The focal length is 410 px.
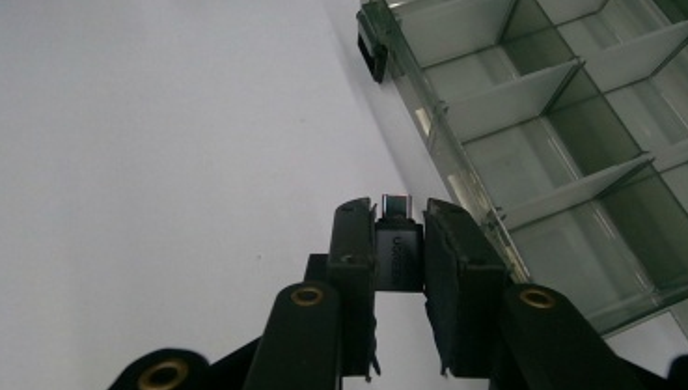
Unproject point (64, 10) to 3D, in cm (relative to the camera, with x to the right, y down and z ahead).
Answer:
(-17.1, -11.3, 25.4)

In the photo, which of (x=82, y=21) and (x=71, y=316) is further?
(x=82, y=21)

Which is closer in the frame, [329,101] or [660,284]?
[660,284]

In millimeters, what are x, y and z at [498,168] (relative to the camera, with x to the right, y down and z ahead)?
(75, -13, 193)

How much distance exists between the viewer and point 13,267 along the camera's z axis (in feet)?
0.644

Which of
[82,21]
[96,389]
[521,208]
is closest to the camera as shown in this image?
[521,208]

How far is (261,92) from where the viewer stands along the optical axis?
221mm

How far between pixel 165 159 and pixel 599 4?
247 millimetres

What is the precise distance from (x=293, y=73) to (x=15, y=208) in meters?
0.157

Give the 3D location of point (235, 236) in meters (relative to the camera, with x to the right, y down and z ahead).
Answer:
(-0.051, 0.019, 0.193)

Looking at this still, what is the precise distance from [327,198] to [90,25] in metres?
0.185

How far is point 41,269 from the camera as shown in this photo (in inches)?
7.67

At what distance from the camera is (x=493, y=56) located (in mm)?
217

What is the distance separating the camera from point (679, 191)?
184mm

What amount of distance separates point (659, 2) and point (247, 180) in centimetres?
21.5

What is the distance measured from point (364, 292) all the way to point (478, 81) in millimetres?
176

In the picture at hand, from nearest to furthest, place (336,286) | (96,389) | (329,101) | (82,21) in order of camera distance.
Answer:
(336,286) → (96,389) → (329,101) → (82,21)

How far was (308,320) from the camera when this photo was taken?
0.060m

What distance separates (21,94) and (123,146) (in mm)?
76

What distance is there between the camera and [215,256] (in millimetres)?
190

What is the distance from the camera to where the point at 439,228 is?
3.10 inches

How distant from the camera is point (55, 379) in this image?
17.6 centimetres

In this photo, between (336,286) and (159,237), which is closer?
(336,286)
